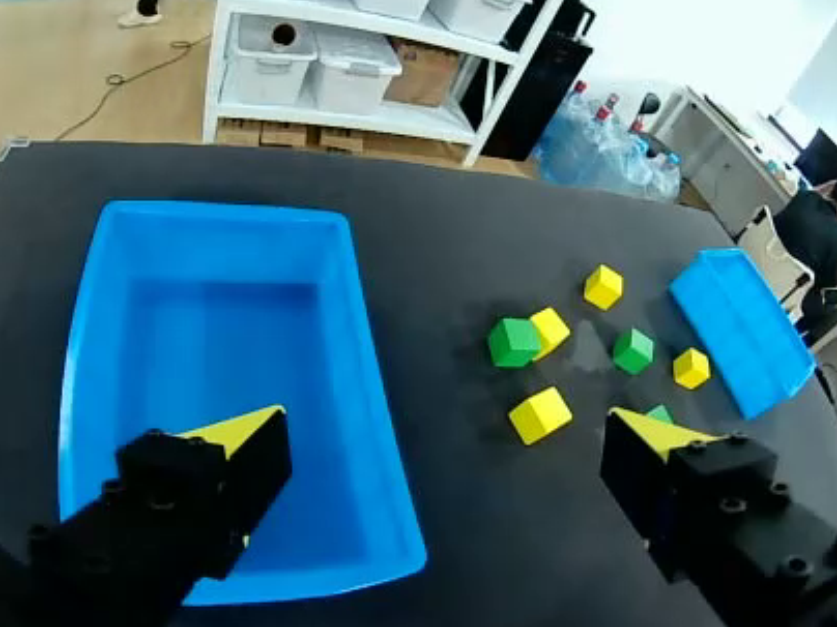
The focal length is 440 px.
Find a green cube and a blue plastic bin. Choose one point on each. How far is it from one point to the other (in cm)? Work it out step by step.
Green cube: at (514, 340), depth ≈ 33.8 cm
Blue plastic bin: at (722, 292), depth ≈ 46.4 cm
Offset across the image ≈ 29.0 cm
Depth offset = 46.4 − 33.8 = 12.6 cm
Straight-line distance = √(offset across the image² + depth offset²) = √(29.0² + 12.6²) = 31.6 cm
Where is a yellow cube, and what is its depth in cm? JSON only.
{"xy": [541, 412], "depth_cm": 30.2}
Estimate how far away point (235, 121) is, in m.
1.441
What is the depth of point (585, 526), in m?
0.276
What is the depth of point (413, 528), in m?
0.179
